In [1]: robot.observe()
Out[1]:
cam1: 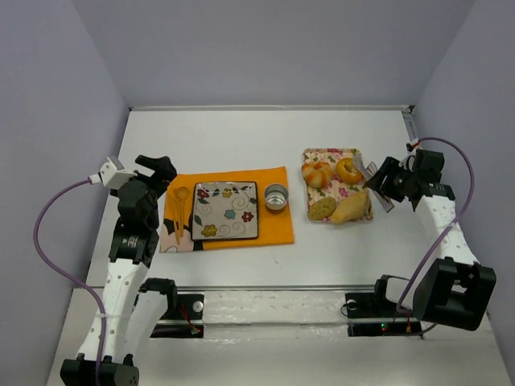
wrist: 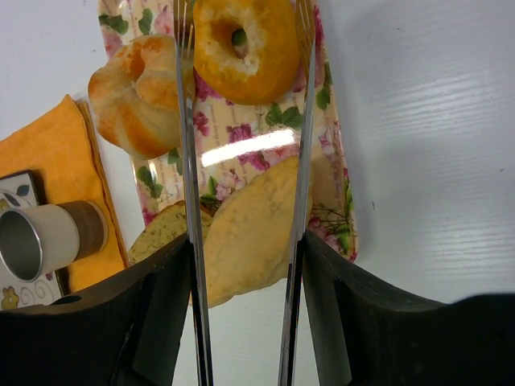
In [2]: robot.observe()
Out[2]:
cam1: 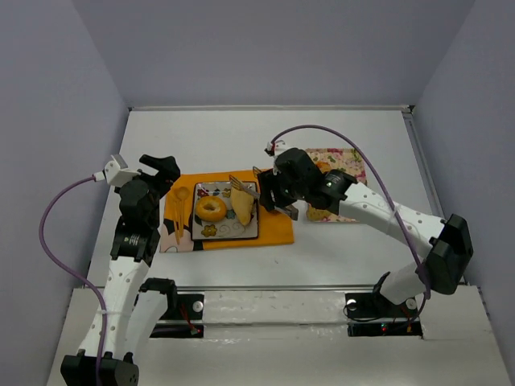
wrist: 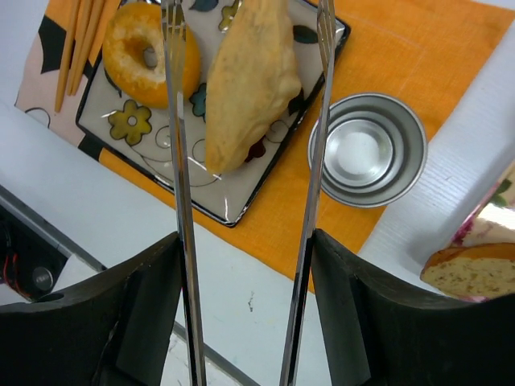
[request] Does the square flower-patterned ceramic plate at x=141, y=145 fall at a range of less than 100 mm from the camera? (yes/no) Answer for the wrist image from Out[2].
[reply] no
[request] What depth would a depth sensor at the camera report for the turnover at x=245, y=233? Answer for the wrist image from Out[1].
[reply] Close to 238 mm.
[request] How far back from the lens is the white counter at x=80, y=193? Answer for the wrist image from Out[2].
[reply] The depth is 366 mm.
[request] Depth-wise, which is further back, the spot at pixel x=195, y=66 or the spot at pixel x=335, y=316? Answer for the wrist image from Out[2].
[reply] the spot at pixel x=195, y=66
